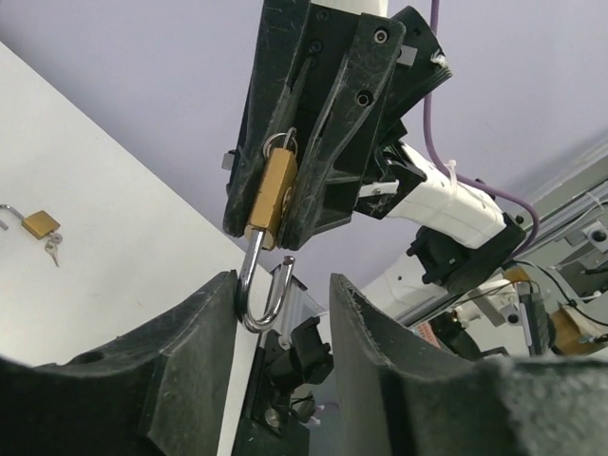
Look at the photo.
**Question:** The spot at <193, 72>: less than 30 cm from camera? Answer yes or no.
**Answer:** No.

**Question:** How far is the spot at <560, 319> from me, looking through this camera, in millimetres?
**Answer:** 2789 mm.

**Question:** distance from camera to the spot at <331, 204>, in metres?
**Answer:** 0.210 m.

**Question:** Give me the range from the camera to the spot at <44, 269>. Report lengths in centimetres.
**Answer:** 51.3 cm.

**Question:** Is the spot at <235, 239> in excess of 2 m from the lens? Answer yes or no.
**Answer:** No.

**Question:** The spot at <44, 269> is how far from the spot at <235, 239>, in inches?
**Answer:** 17.7 in.

